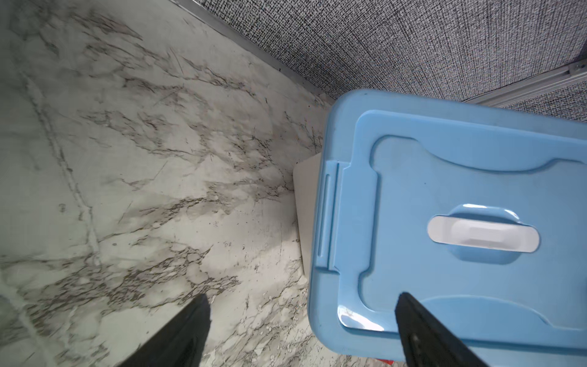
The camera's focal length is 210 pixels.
the surface at (x=412, y=261)/the surface at (x=261, y=140) farther from lens:
surface at (x=261, y=140)
depth at the surface at (x=286, y=172) (millimetres):
340
line length the surface at (x=412, y=261) to the surface at (x=232, y=157) (millimetres):
226
more distant: the surface at (x=319, y=82) or the surface at (x=232, y=157):
surface at (x=319, y=82)
3D distance between the surface at (x=445, y=222) and the surface at (x=319, y=82) (millimetres):
411
estimated depth of the surface at (x=445, y=222) (millimetres):
159
